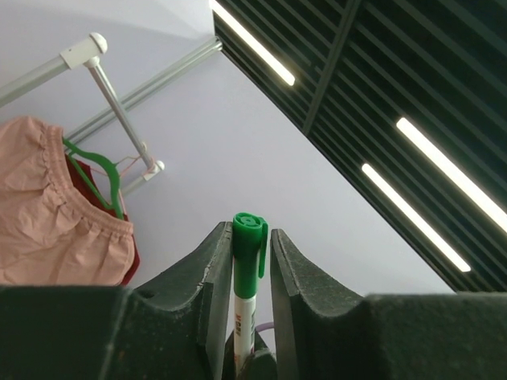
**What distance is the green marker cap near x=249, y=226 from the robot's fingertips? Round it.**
0.01 metres from the fingertips.

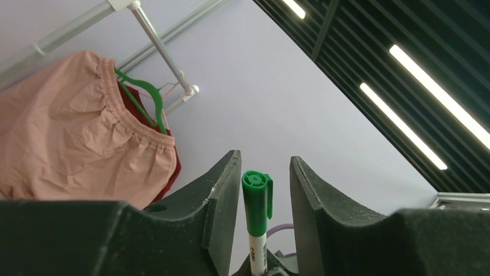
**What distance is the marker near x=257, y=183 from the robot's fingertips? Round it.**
0.03 metres from the fingertips.

